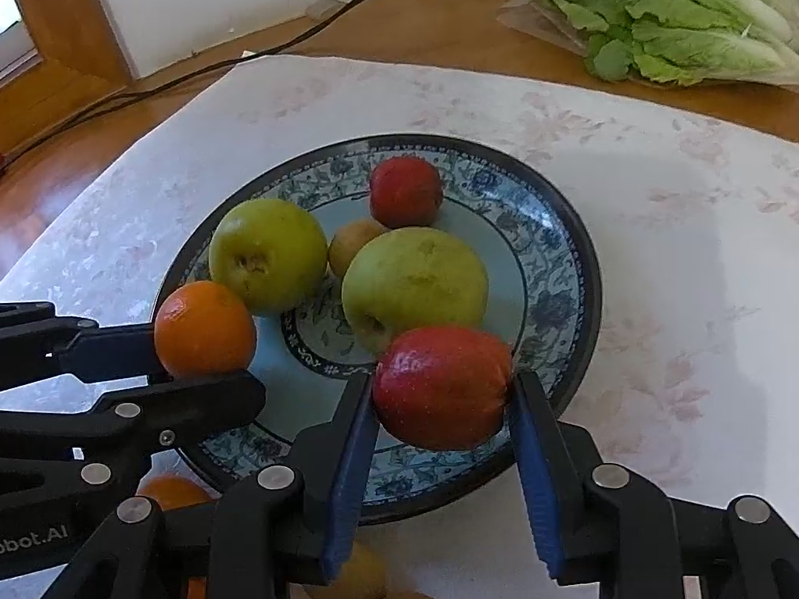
<question>distance camera the small red fruit
a) 15.8 in
b) 34.1 in
c) 7.3 in</question>
<answer>c</answer>
<question>Can the hand, opened 2.1 in, get around the red apple?
a) No
b) Yes</question>
<answer>b</answer>
<question>Which object has the greater depth, the red apple or the bench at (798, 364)?
a) the bench
b) the red apple</question>
<answer>a</answer>
